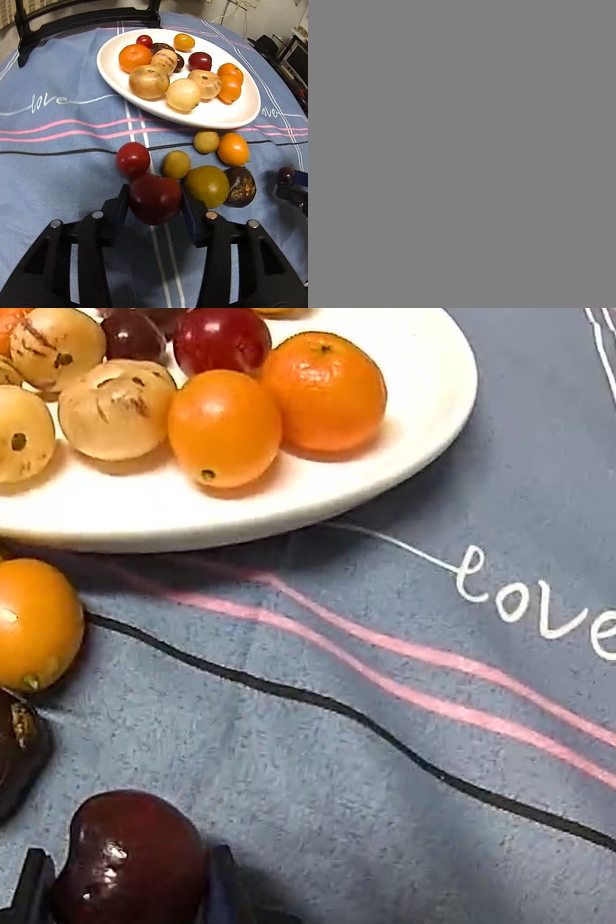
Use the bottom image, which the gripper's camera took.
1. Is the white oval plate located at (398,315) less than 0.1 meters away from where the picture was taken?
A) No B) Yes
A
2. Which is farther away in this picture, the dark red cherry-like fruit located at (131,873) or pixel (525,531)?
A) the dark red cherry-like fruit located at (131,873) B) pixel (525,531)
B
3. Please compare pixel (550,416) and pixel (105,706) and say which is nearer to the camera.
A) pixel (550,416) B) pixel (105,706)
B
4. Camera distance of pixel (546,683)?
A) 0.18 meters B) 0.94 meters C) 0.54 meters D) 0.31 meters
A
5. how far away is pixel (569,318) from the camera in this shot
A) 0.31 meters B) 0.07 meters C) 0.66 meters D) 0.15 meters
A
